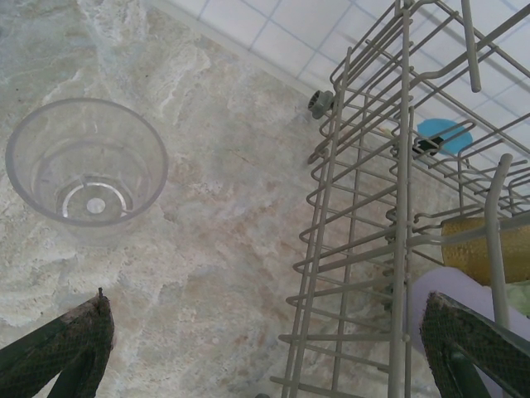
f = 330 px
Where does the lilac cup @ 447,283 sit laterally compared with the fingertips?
Right: 16.1cm.
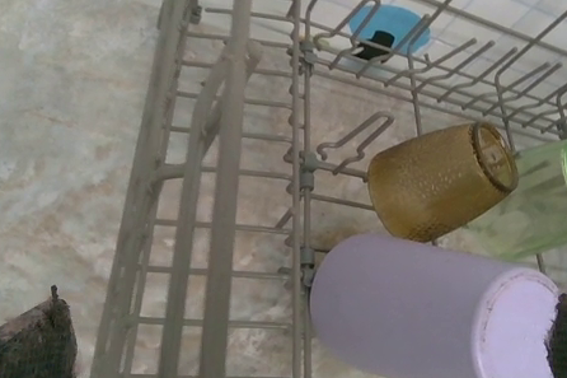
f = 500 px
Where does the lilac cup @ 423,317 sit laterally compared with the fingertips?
Right: 5.2cm.
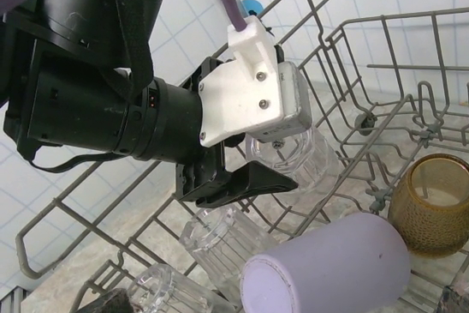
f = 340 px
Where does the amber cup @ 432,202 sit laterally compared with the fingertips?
Right: 11.6cm.
